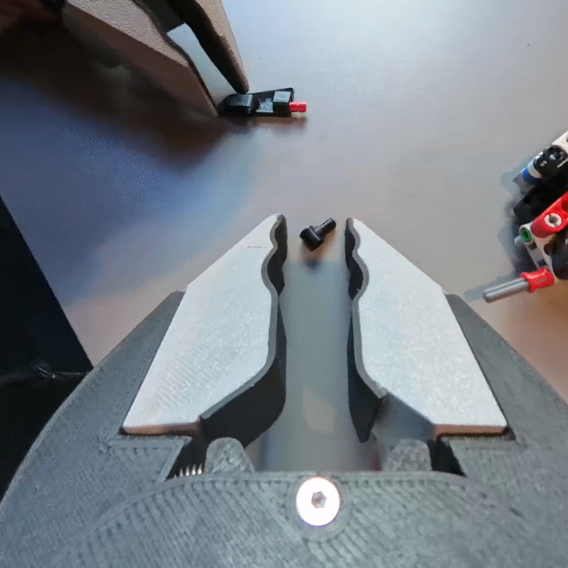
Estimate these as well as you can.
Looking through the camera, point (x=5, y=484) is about 174 mm away.
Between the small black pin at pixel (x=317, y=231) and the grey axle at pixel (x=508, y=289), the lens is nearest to the grey axle.
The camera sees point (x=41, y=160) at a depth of 190 mm.
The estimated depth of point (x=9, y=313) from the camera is 214 mm.
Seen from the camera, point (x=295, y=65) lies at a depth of 172 mm.
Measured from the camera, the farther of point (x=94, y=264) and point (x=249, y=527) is point (x=94, y=264).
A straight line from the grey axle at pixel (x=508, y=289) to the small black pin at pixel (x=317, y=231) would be 75 mm long.
